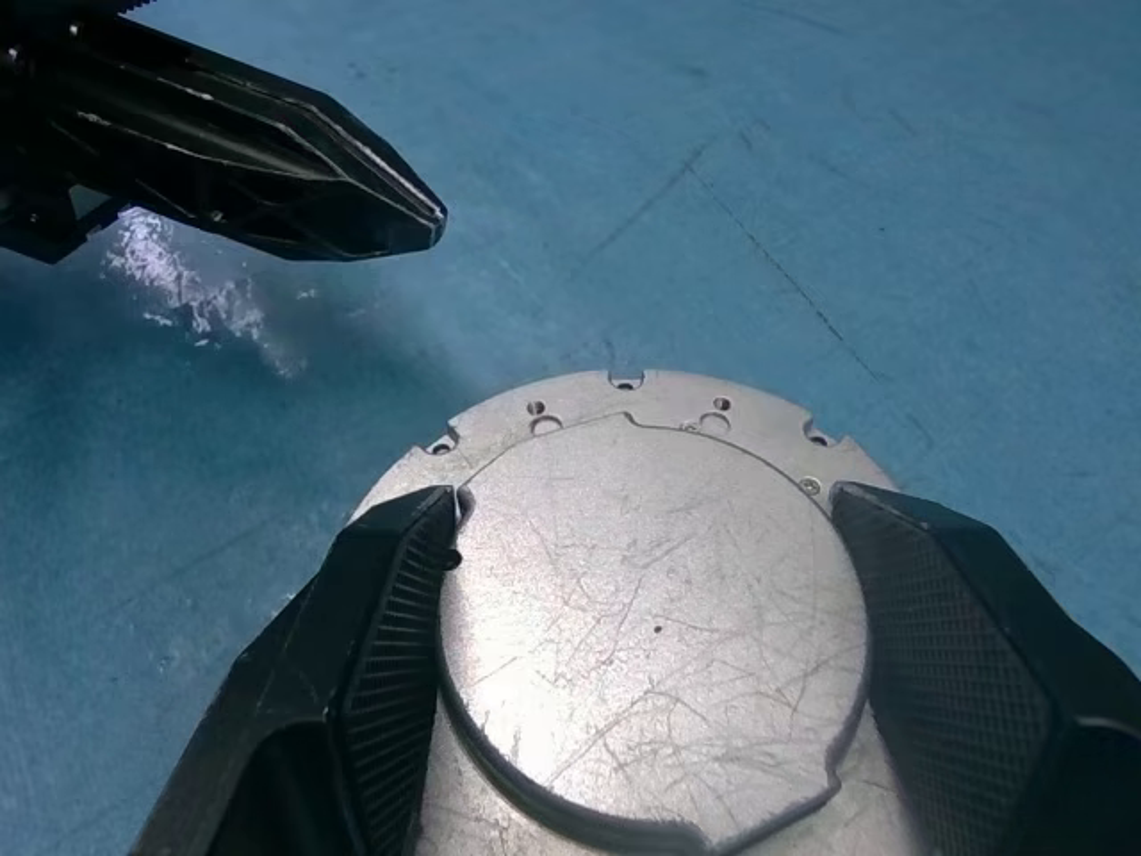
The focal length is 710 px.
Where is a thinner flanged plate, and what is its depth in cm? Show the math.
Pixel: (655, 628)
Opposite edges: (446, 589), (865, 632)
Apparent size = √((865 − 446)² + (632 − 589)²) = 421 px
True size ≈ 5.3 cm
Depth = focal length × true size ÷ apparent size = 710 × 5.3 ÷ 421 = 8.9 cm
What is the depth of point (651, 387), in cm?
11.9
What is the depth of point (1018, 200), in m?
0.211
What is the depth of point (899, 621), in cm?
8.4
